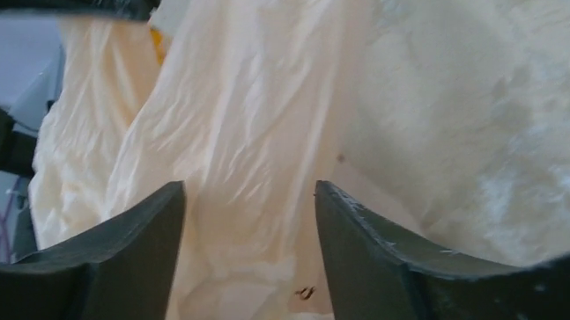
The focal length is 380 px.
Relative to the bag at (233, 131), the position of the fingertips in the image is lower.
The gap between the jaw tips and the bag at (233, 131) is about 0.024 meters.
